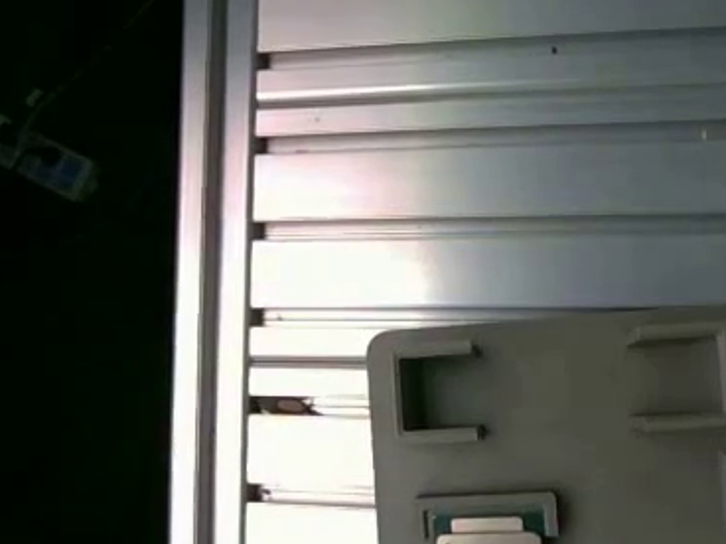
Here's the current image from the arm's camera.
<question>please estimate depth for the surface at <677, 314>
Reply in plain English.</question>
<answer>It's 31.7 cm away.</answer>
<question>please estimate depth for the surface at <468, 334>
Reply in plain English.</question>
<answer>It's 33.1 cm away.</answer>
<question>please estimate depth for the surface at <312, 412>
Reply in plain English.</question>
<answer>It's 34.5 cm away.</answer>
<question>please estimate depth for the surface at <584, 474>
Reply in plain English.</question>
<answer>It's 31.1 cm away.</answer>
